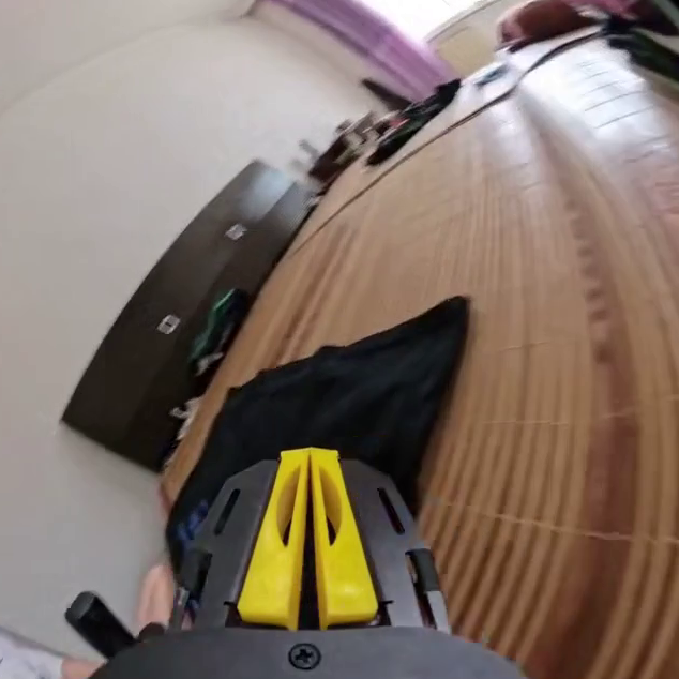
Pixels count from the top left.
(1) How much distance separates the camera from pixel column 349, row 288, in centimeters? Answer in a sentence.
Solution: It's roughly 70 cm from the lens.
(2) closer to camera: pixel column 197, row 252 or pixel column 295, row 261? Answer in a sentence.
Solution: Pixel column 295, row 261 is nearer.
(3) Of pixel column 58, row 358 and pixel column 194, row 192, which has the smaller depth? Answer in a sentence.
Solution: Pixel column 58, row 358 is closer.
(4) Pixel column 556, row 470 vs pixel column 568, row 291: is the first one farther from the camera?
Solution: No.
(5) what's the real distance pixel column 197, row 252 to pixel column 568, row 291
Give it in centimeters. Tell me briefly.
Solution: About 231 cm.
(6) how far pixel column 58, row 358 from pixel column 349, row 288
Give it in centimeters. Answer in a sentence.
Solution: I get 202 cm.
